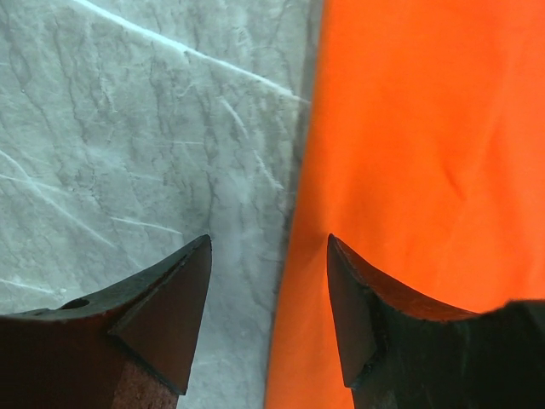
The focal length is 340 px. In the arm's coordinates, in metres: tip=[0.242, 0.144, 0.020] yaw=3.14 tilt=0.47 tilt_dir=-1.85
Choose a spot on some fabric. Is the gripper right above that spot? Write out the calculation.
Fabric: pixel (422, 174)
Where the gripper would land: (265, 232)
Error right in the image: about 0.072 m
Error up in the image: about 0.027 m
Image right, in the arm's axes = (cos(yaw), sin(yaw)) = (cos(3.14), sin(3.14)) = (-1.000, 0.002)
Image up, in the arm's axes = (-sin(yaw), cos(yaw)) = (-0.002, -1.000)
Move = error right * image right + error up * image up = 0.072 * (-1.000, 0.002) + 0.027 * (-0.002, -1.000) = (-0.072, -0.027) m
Goal = tip + move = (0.242, 0.144) + (-0.072, -0.027) = (0.170, 0.117) m
Length of the move = sqrt((-0.072)^2 + (-0.027)^2) = 0.077 m
Lined up (within 0.02 m)? 0.077 >= 0.02, so no
